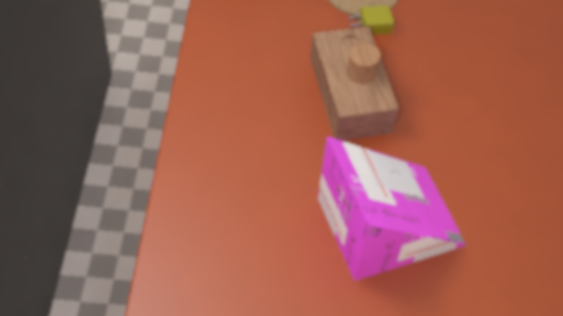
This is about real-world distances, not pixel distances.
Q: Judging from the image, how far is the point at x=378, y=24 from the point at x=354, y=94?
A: 14 cm
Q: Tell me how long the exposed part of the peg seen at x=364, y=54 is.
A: 3 cm
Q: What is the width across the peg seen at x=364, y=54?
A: 3 cm
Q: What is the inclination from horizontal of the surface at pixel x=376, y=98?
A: 0 deg
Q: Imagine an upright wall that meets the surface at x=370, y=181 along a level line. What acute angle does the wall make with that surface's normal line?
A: 41 deg
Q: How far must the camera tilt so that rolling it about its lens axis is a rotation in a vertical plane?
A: 55 deg
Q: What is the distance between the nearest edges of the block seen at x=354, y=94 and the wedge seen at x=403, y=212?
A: 6 cm
